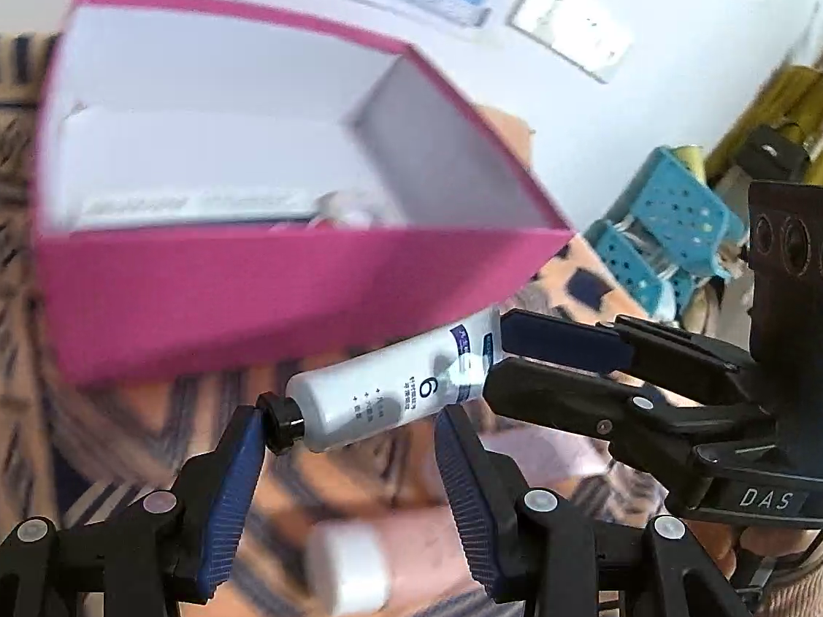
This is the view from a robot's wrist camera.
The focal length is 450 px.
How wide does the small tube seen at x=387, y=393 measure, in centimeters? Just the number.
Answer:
2.5
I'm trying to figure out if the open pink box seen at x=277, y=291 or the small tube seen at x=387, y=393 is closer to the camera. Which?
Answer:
small tube
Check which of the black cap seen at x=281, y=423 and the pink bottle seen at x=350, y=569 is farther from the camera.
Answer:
pink bottle
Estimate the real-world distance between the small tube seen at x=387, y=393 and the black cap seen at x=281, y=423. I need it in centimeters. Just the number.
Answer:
3.5
